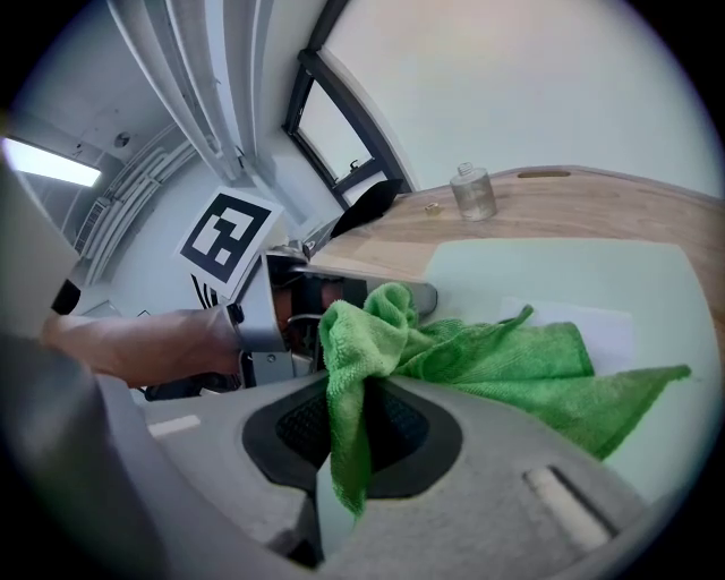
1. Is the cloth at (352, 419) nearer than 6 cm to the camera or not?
nope
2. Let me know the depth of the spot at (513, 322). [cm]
approximately 9.5 cm
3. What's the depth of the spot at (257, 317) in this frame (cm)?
approximately 9.2 cm
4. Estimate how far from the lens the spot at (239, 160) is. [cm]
approximately 158.3 cm
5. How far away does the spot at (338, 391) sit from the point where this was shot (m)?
approximately 0.076 m
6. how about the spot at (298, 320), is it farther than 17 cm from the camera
nope
